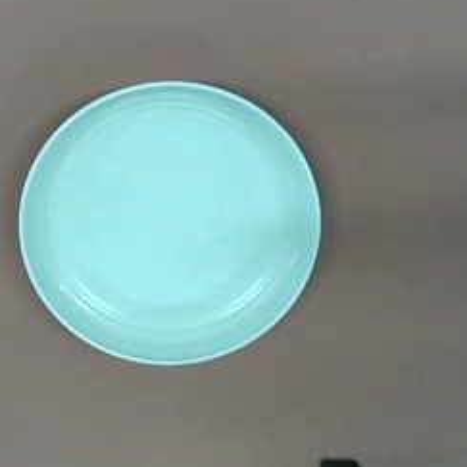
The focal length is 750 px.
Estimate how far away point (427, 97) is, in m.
0.49
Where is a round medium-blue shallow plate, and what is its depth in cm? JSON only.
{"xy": [172, 216], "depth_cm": 51.1}
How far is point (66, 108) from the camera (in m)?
0.49
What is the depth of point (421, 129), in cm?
49.4
